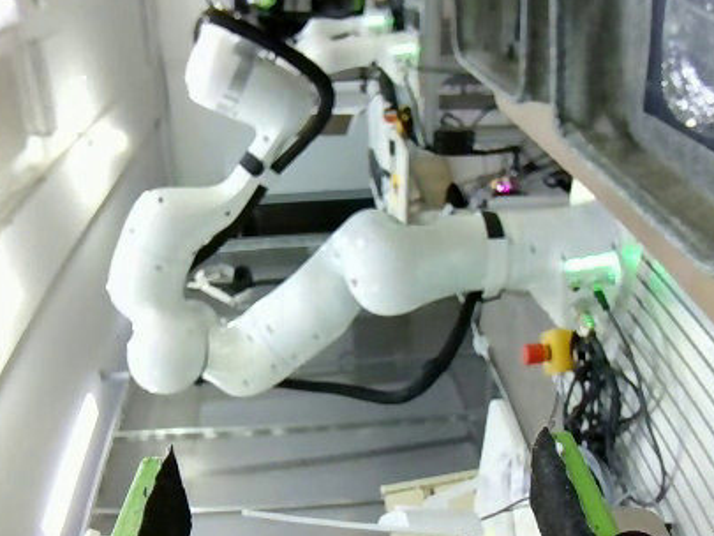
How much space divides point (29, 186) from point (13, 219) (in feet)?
0.856

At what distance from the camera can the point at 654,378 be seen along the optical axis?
2.573ft

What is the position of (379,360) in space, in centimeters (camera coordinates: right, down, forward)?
(16.7, 66.8, 464.3)

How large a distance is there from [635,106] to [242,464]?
3.455 metres

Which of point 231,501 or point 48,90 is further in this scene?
point 231,501

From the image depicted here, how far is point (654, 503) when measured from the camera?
0.774m

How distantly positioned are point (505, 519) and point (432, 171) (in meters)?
1.765

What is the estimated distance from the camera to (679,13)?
16.88 inches

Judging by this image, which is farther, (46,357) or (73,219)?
(73,219)

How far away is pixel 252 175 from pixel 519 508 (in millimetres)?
703

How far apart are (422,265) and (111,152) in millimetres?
3727

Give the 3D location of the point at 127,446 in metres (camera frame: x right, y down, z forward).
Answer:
(-1.299, 1.012, 3.419)

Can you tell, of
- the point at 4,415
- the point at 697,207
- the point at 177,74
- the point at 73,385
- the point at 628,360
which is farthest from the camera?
the point at 177,74

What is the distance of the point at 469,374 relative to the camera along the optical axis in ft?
14.615

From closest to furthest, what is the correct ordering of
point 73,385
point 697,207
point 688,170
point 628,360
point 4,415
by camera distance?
point 697,207 < point 688,170 < point 628,360 < point 4,415 < point 73,385

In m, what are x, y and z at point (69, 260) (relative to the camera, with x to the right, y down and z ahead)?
(-1.534, -0.050, 3.229)

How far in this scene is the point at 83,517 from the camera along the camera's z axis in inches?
107.71

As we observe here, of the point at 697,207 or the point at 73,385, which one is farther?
the point at 73,385

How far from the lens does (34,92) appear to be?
2.810 metres

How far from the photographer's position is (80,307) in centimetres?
327.5

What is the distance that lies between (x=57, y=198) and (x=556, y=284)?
2.878 meters

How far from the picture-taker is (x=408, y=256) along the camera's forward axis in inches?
32.64

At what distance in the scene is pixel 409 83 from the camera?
7.349 ft
